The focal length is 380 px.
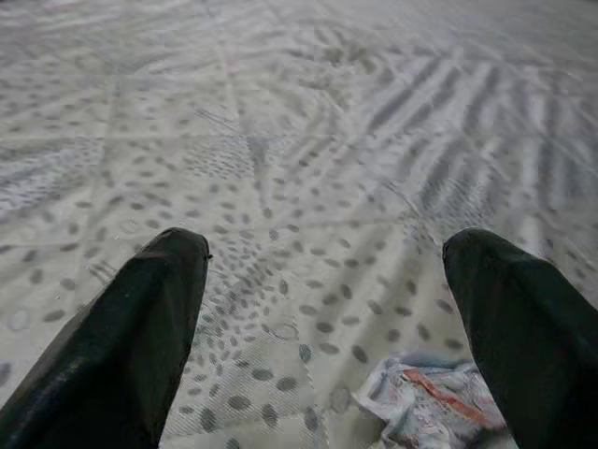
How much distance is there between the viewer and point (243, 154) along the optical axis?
27.9 cm

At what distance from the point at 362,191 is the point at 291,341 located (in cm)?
12.7

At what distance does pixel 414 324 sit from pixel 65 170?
228 millimetres

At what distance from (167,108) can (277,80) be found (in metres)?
0.12

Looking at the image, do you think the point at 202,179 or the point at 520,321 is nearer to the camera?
the point at 520,321

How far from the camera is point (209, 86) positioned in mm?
354

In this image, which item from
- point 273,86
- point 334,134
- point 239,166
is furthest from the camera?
point 273,86

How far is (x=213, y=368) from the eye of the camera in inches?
6.36

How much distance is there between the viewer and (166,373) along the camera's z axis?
0.241 ft

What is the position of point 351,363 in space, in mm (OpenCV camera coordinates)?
(24, 63, 171)

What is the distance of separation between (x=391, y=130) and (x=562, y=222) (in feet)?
0.49

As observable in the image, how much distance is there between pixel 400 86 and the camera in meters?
0.41

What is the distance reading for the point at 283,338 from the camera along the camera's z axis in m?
0.18

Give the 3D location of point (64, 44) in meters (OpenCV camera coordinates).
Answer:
(-0.236, -0.180, 0.384)

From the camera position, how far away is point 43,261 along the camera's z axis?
0.19 meters

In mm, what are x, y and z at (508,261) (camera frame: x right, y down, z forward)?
(42, 8, 77)

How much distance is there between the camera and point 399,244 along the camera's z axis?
0.759 feet

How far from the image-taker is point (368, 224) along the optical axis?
24.0cm

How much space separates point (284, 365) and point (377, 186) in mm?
150

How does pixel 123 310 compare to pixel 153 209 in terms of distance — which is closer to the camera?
pixel 123 310

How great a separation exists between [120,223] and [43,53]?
0.854 feet

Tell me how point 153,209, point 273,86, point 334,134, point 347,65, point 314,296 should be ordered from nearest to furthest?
point 314,296, point 153,209, point 334,134, point 273,86, point 347,65

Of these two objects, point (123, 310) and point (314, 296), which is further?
point (314, 296)
